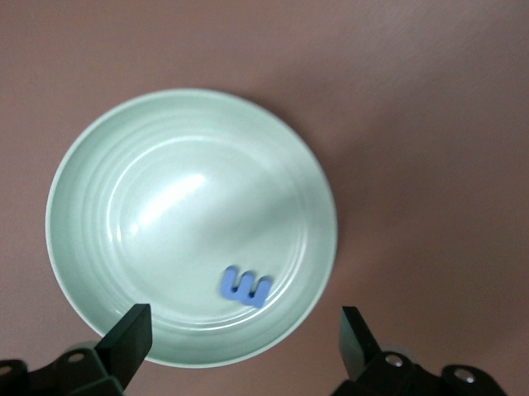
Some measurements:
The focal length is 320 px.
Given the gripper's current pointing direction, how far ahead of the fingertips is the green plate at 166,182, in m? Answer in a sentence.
Looking down the gripper's axis, the fingertips are behind the green plate at 166,182 by 0.079 m.
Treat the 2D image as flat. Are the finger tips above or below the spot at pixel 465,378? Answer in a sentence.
The finger tips appear above the spot at pixel 465,378 in the 2D image.
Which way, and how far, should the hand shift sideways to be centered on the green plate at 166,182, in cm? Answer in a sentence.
The arm's lateral step to align the jaws with the green plate at 166,182 is 6.4 cm left.
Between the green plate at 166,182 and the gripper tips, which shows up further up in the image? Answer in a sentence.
The green plate at 166,182 is further up in the image.
